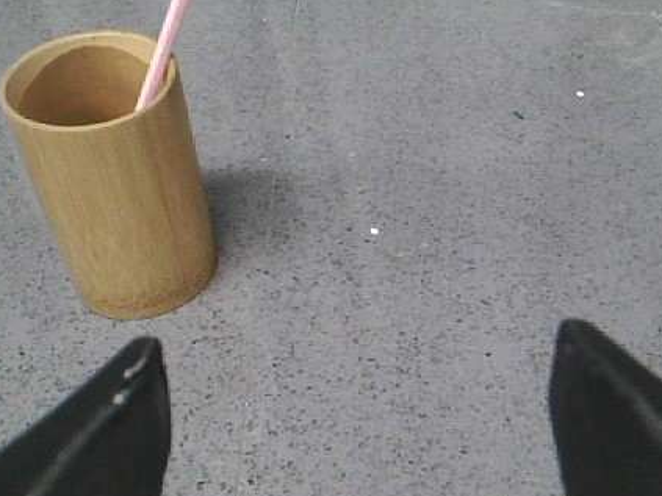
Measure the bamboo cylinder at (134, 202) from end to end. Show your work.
Actual span: about 14.7 cm
Opposite edges: (70, 37), (175, 306)
Apparent span = sqrt((175 - 70)^2 + (306 - 37)^2) = 289 px
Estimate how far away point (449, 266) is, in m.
0.44
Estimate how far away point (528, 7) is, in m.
0.66
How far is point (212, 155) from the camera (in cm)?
51.4
